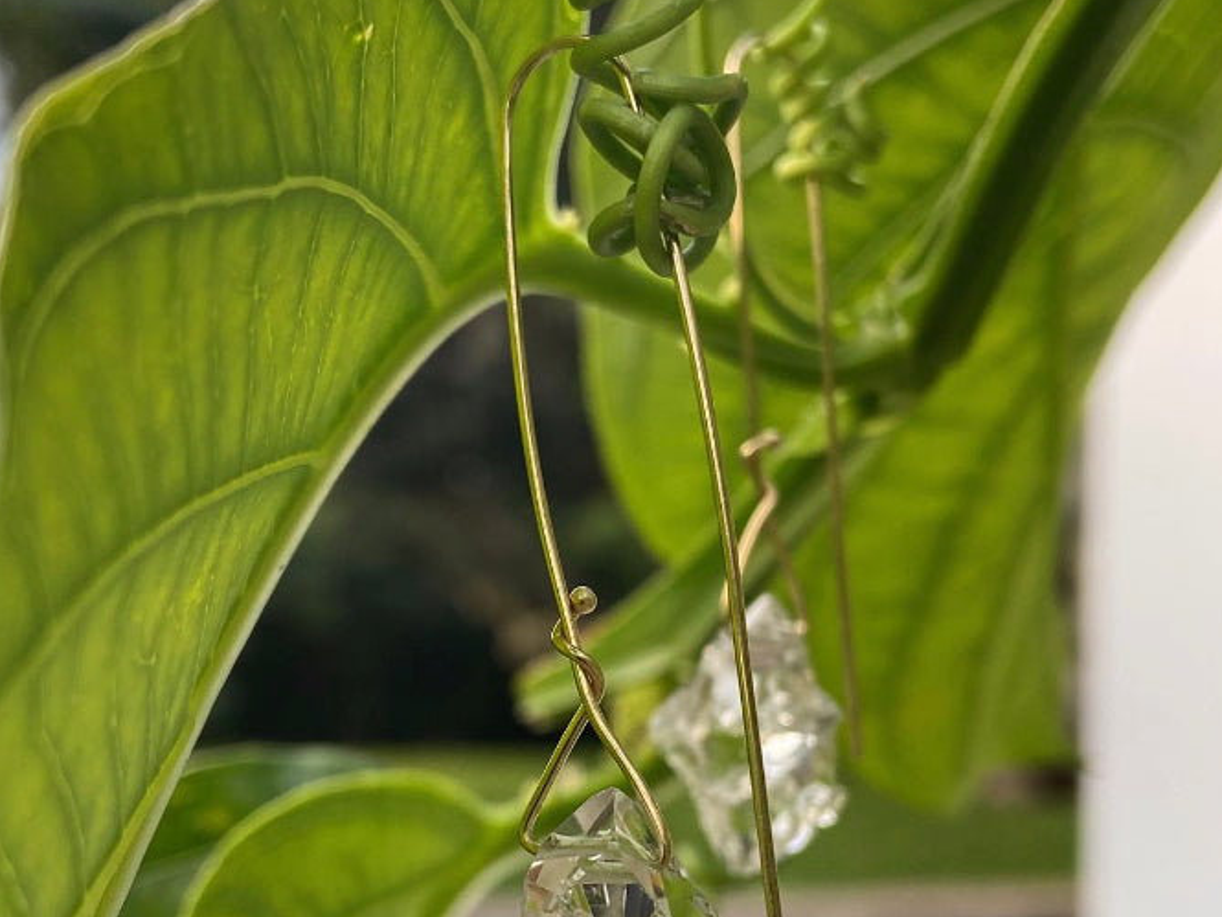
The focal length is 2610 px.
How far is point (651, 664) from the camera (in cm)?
14.9
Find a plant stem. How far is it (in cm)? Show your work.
Position in the image: (715, 318)
Opposite edges: (524, 252), (895, 381)
Size in pixels = √((895 - 524)² + (381 - 252)²) = 393 px
Actual size ≈ 2.0 cm
Depth = focal length · actual size / size in pixels = 2610 · 2.0 / 393 = 13.3 cm
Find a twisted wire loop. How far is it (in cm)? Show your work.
Position in the image: (544, 522)
Opposite edges: (515, 74), (655, 860)
Size in pixels = √((655 - 515)² + (860 - 74)²) = 798 px
Actual size ≈ 3.2 cm
Depth = focal length · actual size / size in pixels = 2610 · 3.2 / 798 = 10.5 cm
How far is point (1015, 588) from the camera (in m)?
0.20
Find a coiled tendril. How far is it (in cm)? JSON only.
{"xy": [813, 90], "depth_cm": 14.7}
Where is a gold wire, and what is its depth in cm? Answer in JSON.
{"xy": [737, 623], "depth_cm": 10.1}
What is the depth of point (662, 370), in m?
0.19
